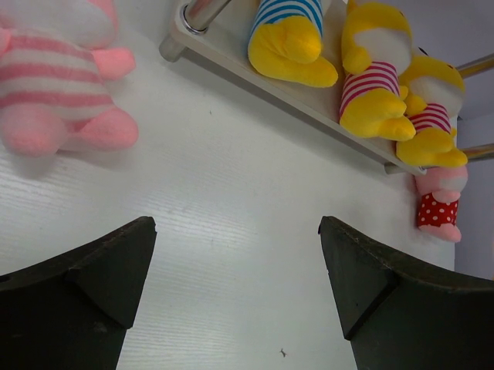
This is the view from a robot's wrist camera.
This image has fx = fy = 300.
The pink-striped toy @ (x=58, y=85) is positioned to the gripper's left.
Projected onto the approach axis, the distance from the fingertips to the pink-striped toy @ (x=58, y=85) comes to 11 centimeters.
